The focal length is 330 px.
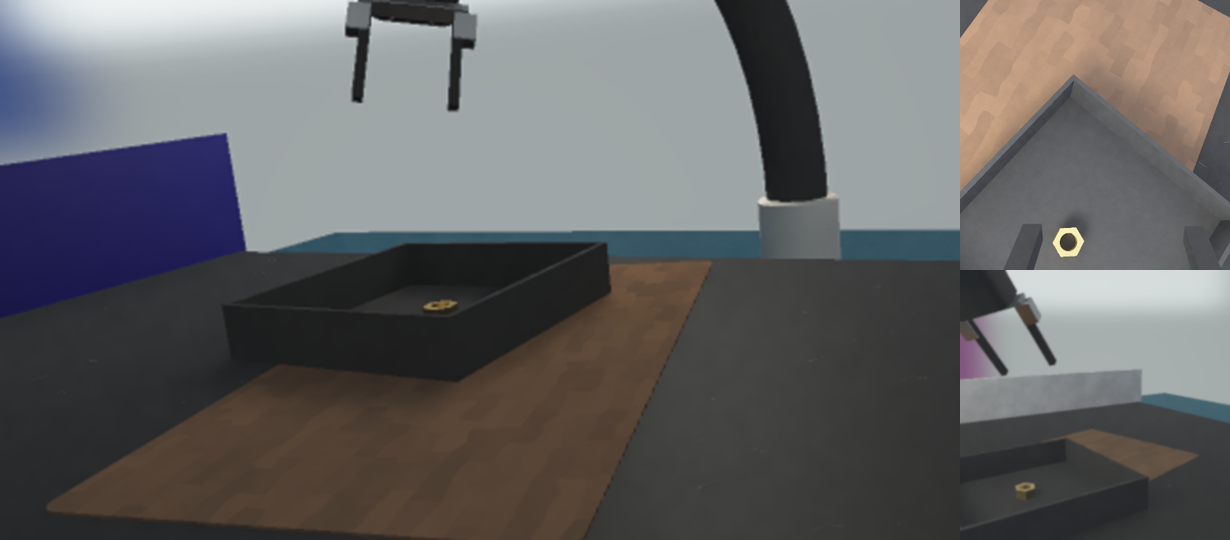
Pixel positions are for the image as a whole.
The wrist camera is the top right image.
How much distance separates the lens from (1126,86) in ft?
1.271

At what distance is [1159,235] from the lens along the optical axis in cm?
34.3

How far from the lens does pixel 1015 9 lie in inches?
15.40

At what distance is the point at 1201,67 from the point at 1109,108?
0.159 meters

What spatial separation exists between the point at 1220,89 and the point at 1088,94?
0.180 metres

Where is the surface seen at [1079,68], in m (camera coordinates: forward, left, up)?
(0.384, 0.018, 0.077)

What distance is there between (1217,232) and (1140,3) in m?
0.291

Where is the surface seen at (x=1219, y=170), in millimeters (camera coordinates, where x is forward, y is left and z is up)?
(379, -144, -41)

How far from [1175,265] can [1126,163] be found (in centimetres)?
11.7

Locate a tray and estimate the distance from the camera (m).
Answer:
[1080, 189], 0.343 m

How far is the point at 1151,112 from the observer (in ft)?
1.257

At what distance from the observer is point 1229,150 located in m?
0.388

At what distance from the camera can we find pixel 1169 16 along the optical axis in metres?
0.424

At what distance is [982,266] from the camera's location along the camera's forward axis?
31.0 cm

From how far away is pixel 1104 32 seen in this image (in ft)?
1.319

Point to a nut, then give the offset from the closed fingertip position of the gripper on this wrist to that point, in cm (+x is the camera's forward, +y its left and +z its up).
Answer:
[1076, 247], offset (15.6, 2.6, -6.0)
